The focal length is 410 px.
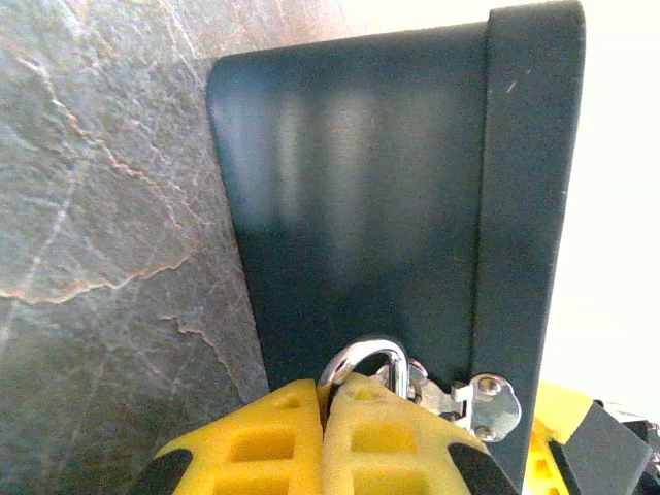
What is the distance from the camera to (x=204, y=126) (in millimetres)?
92

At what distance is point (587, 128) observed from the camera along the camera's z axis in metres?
0.476

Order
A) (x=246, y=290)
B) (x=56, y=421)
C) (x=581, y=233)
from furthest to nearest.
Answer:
(x=581, y=233) → (x=246, y=290) → (x=56, y=421)

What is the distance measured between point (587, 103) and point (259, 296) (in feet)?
1.648

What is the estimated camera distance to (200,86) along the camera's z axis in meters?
0.090

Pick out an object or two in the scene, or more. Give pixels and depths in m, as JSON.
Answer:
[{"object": "tin", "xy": [351, 205], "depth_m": 0.089}, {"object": "padlock", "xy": [362, 355], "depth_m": 0.089}]

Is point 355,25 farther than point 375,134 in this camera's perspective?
Yes

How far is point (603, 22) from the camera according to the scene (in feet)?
1.318

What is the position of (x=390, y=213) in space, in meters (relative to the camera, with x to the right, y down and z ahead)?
(0.014, -0.007, 0.087)

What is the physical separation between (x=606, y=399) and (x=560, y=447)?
84.7 centimetres

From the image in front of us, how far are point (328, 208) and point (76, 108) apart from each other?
5.0 centimetres

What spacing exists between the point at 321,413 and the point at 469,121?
6.1 cm

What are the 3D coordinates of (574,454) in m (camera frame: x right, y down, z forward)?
(0.103, 0.084, 0.165)

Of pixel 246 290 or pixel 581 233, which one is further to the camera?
pixel 581 233

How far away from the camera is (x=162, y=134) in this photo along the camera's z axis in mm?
80

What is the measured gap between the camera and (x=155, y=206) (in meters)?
0.079

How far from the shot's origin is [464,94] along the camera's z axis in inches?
2.88

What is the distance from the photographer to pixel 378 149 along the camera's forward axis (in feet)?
0.269
